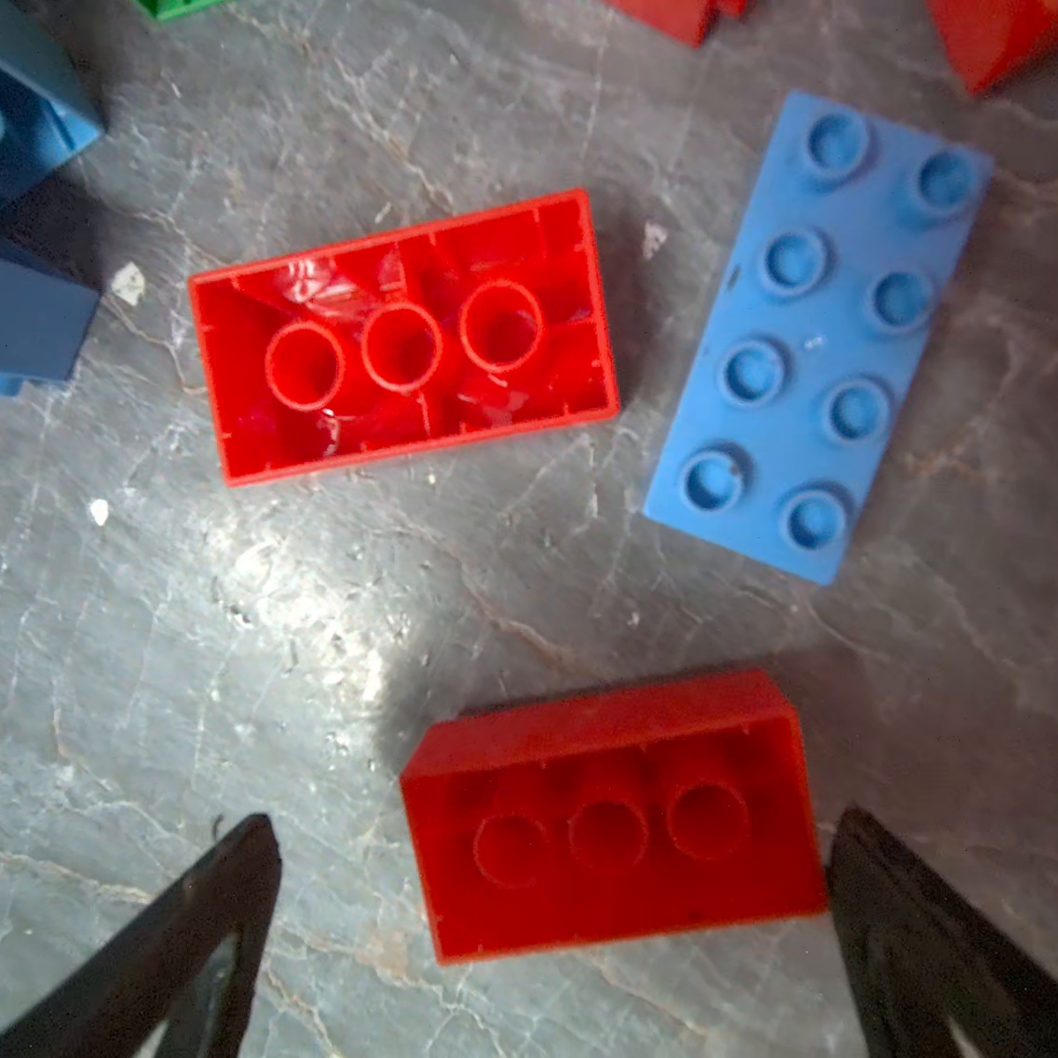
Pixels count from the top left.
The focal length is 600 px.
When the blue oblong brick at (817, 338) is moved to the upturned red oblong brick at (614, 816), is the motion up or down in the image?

down

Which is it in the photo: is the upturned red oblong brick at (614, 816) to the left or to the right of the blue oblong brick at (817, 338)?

left

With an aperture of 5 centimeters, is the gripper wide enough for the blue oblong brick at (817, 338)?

Yep

